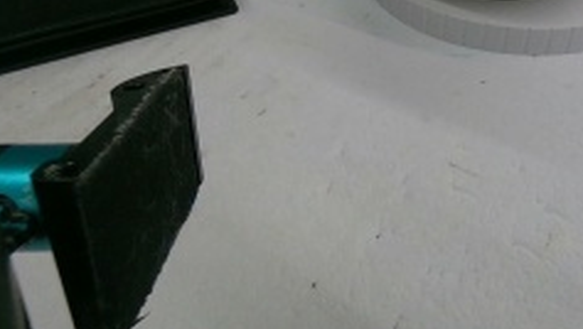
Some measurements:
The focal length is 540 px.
What distance separates the surface at 579,236 from the camera, in cm? Tell me briefly.
Somewhere near 17.2 cm.
What distance separates the surface at 193,322 from the camera, in cm? Tell me briefly.
Somewhere near 17.2 cm.
What distance separates the surface at 316,148 from the camera, in cm? Tell me briefly.
Somewhere near 21.6 cm.
What distance separates the surface at 362,20 from the camera, in cm? Tell me briefly.
Somewhere near 27.5 cm.
What distance separates the surface at 431,60 from the camera, in cm? Tell me briefly.
Somewhere near 24.6 cm.
What distance separates the surface at 574,13 from the camera, in cm? Tell me briefly.
Somewhere near 23.7 cm.
